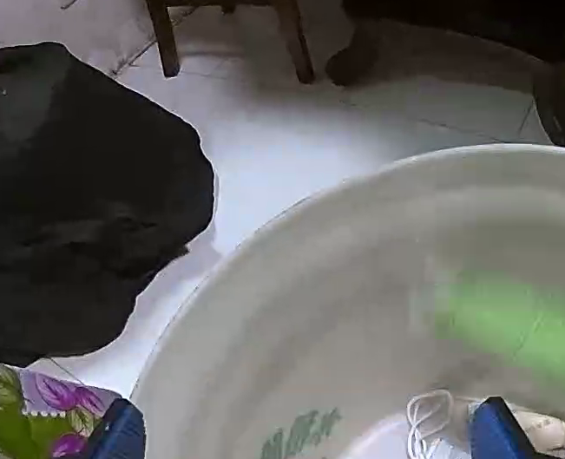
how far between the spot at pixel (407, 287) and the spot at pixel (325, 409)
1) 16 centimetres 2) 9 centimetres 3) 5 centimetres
2)
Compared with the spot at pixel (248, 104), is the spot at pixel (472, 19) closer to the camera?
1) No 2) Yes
2)
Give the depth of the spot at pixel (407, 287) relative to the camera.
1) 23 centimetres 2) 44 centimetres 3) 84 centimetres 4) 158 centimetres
1)
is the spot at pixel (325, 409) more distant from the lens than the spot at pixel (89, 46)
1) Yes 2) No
2)
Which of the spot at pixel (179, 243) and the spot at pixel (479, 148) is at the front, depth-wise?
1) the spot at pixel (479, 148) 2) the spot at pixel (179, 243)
1)
